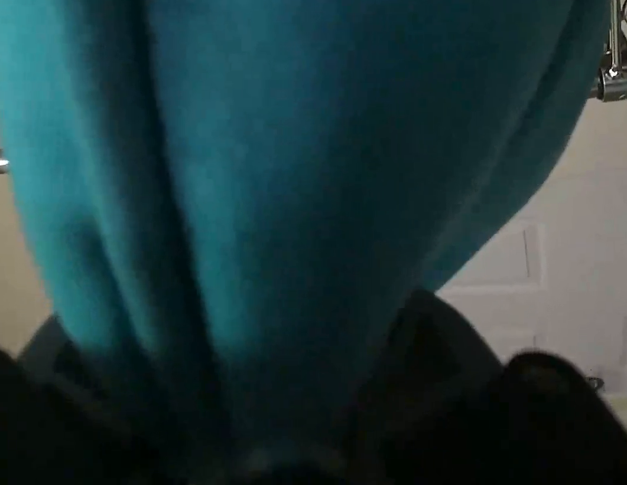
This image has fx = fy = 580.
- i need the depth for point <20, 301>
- about 174.1 cm
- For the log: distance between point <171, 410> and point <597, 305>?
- about 142.6 cm
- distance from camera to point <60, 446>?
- about 6.9 cm
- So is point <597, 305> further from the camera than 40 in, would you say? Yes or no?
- yes
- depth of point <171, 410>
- about 8.0 cm
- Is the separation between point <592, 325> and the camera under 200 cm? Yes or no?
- yes
